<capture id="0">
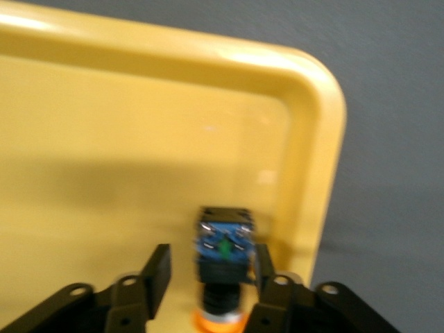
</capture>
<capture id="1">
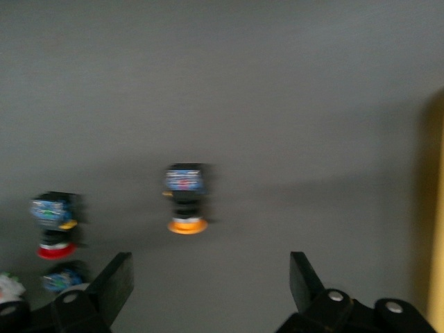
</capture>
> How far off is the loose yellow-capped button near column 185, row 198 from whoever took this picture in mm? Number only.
303
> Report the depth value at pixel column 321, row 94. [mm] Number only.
287
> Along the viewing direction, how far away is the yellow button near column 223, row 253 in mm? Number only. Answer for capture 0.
156
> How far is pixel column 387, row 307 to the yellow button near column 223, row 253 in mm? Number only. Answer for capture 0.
149
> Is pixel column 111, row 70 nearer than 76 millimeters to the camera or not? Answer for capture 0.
No.
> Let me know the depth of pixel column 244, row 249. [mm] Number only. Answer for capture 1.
347
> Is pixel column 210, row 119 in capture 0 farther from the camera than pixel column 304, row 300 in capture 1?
Yes.
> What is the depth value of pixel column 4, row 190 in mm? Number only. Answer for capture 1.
338
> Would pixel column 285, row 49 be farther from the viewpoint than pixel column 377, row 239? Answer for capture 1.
No.
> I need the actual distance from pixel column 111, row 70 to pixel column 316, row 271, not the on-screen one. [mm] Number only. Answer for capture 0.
199
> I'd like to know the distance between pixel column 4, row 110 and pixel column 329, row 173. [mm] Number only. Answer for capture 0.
207
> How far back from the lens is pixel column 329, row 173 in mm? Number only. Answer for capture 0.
157
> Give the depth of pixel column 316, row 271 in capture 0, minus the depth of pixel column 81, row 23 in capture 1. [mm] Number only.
-79
